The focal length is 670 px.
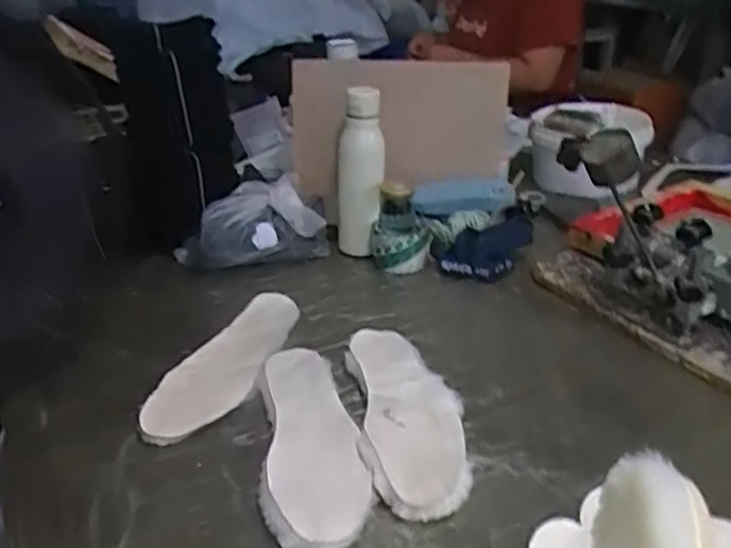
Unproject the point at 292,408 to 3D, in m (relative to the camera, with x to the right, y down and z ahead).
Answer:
(-0.072, 0.134, 0.666)

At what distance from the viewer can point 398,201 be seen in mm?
948

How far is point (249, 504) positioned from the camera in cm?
57.4

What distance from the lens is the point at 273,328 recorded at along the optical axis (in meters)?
0.80

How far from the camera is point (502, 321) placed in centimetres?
82.1

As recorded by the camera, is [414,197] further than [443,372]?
Yes

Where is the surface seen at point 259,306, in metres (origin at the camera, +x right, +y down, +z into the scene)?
(-0.134, 0.041, 0.847)

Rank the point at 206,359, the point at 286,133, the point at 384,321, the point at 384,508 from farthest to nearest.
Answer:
the point at 286,133, the point at 384,321, the point at 206,359, the point at 384,508

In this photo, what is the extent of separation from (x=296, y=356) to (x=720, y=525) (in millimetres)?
428

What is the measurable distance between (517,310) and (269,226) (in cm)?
36.8

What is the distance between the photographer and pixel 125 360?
824 mm

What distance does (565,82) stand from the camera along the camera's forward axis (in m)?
1.73

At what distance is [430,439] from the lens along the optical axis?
621 millimetres

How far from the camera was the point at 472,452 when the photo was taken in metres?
0.62

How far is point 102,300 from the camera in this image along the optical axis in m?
0.89

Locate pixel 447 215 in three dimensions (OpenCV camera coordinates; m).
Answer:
(0.120, -0.086, 0.977)

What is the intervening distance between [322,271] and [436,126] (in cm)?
28.7

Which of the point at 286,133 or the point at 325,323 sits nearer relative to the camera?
the point at 325,323

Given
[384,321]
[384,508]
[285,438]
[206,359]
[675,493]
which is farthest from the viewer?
[384,321]

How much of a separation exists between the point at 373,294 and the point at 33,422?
1.467 feet

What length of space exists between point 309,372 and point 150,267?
0.35 metres

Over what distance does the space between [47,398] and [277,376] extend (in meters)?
0.24

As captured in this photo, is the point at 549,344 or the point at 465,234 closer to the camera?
the point at 549,344
